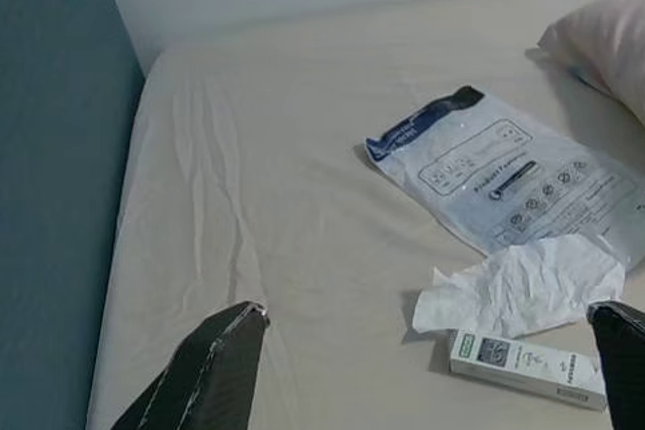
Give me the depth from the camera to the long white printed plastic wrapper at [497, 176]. ~620 mm
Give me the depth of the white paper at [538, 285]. ~515 mm
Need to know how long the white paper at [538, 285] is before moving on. ~201 mm
